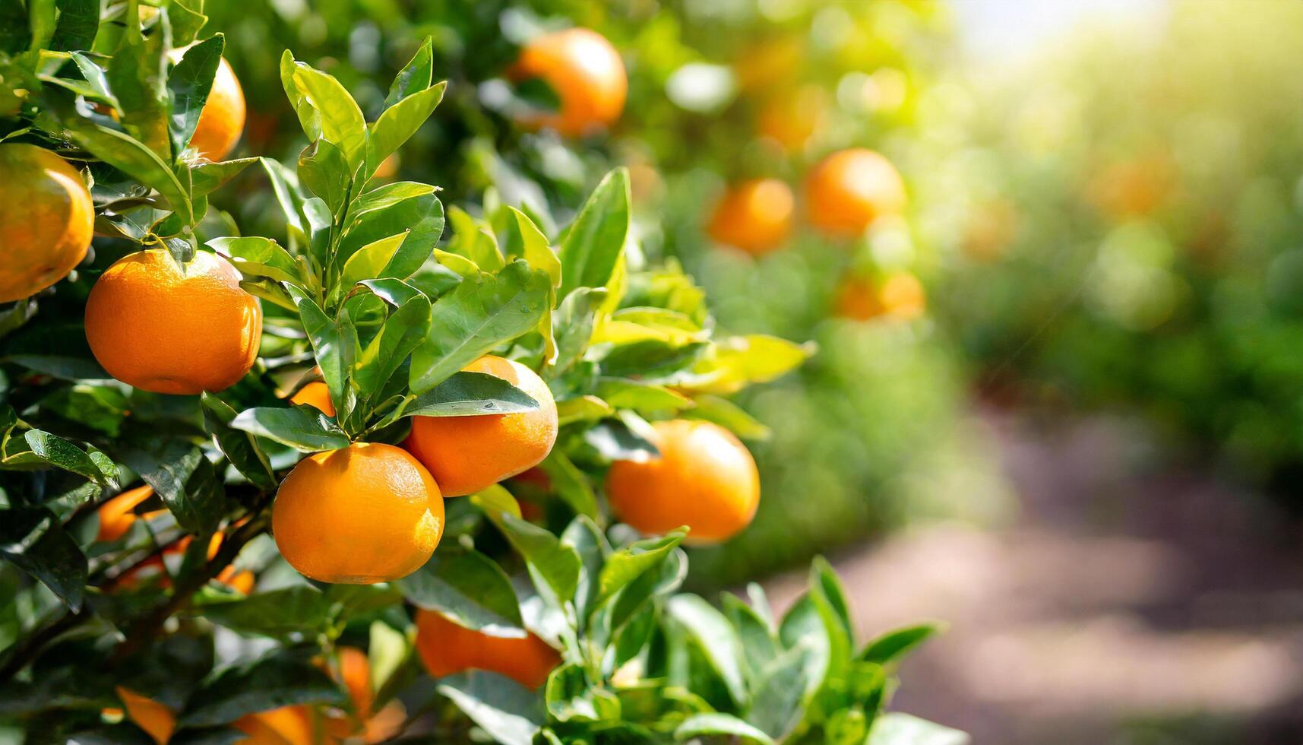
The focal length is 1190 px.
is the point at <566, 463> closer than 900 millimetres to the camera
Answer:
yes
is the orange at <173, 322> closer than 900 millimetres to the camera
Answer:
yes
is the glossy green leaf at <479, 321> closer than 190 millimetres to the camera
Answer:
no
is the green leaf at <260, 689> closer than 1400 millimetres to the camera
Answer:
yes
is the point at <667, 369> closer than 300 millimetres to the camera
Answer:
no
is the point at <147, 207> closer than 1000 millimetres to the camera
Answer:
yes
